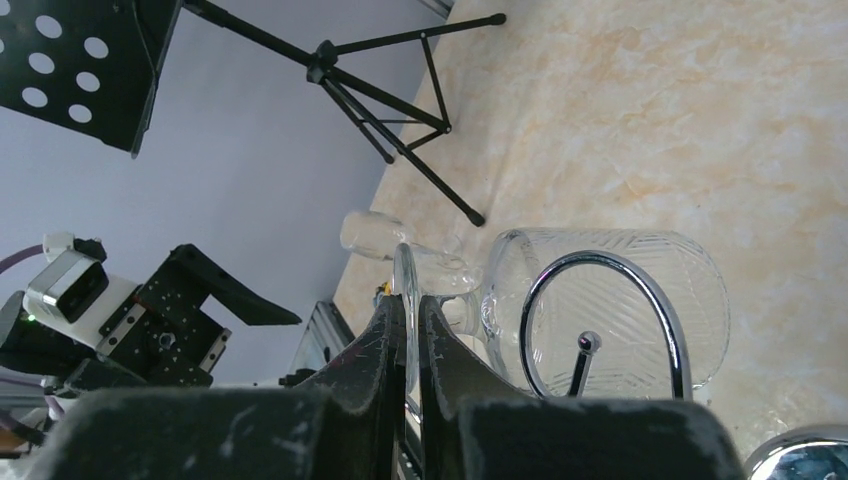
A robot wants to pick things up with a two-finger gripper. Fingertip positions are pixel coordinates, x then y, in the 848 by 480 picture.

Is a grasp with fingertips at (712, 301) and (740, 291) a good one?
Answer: Yes

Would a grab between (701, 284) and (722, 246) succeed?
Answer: Yes

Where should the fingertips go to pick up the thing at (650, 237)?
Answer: [[703, 290], [740, 275]]

